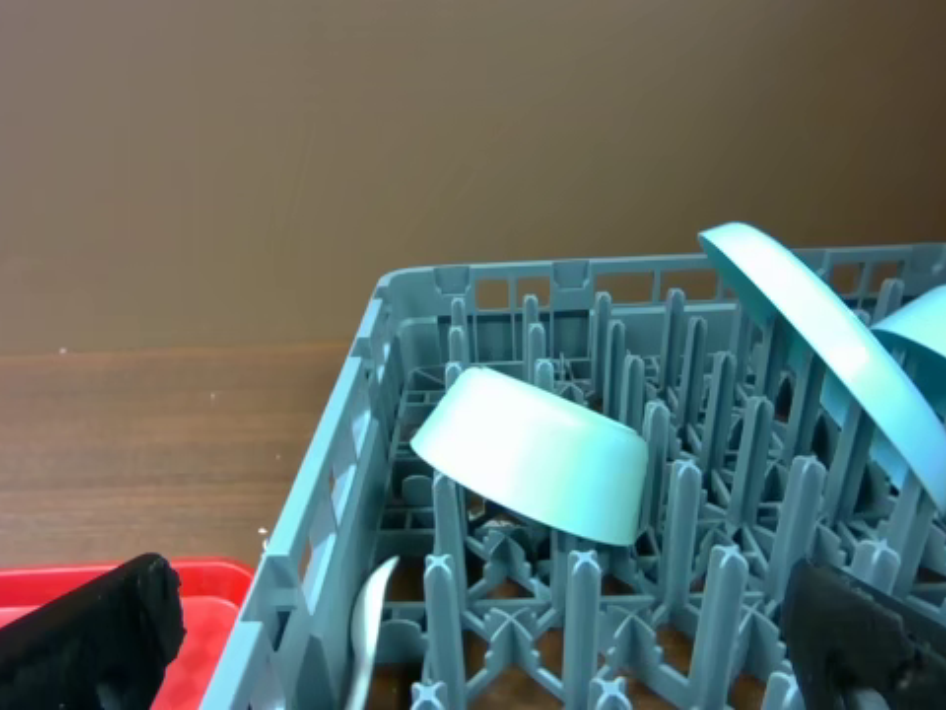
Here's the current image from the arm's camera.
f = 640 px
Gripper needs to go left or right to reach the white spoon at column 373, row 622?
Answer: left
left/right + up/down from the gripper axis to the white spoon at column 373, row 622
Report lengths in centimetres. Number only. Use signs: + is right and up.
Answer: (-4.6, -14.5)
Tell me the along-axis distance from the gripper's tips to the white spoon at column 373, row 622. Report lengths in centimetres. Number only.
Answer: 12.7
